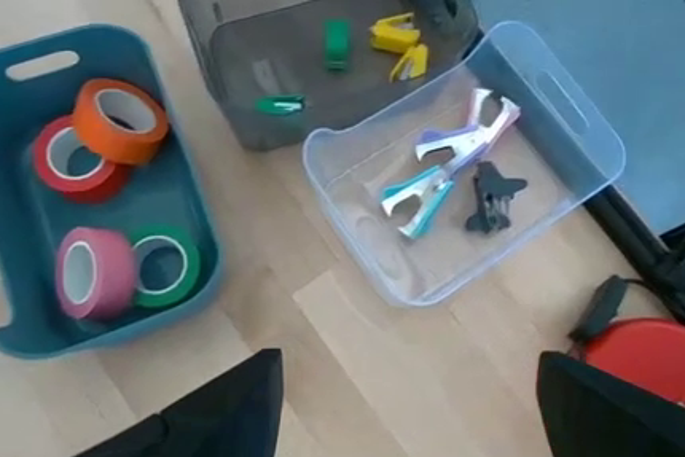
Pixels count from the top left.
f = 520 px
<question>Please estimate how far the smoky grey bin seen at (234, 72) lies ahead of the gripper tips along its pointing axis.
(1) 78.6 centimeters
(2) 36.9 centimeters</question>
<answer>(2) 36.9 centimeters</answer>
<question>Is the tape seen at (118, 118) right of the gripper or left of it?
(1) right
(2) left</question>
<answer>(2) left</answer>
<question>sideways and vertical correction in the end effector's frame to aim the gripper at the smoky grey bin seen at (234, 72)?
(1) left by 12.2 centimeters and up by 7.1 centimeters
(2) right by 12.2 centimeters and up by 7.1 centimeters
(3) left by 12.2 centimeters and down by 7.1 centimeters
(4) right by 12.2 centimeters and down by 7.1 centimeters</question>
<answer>(1) left by 12.2 centimeters and up by 7.1 centimeters</answer>
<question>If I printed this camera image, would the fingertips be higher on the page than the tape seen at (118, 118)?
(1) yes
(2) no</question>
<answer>(2) no</answer>
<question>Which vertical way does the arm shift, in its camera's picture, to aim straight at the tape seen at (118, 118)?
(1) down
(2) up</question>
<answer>(2) up</answer>
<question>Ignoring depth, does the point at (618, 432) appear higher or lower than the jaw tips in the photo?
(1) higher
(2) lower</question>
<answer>(2) lower</answer>
